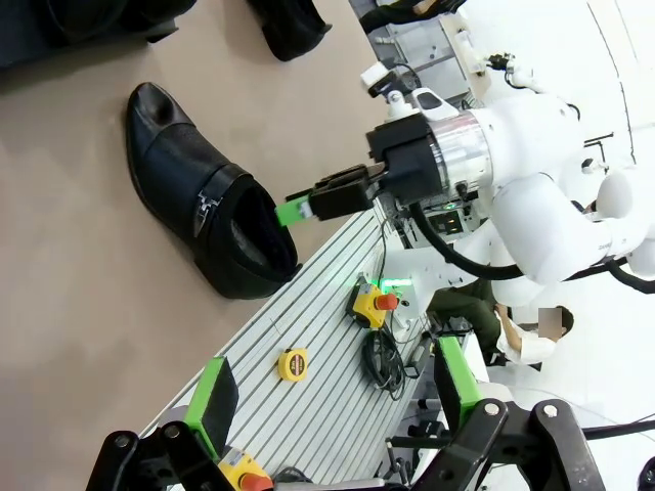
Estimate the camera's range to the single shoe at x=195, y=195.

approximately 345 millimeters

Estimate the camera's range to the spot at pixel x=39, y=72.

approximately 267 millimeters

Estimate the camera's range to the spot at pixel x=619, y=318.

approximately 2296 millimeters

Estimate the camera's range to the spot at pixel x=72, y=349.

approximately 278 millimeters

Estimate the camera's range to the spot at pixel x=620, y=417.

approximately 1773 millimeters

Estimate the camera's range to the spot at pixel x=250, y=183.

approximately 366 millimeters

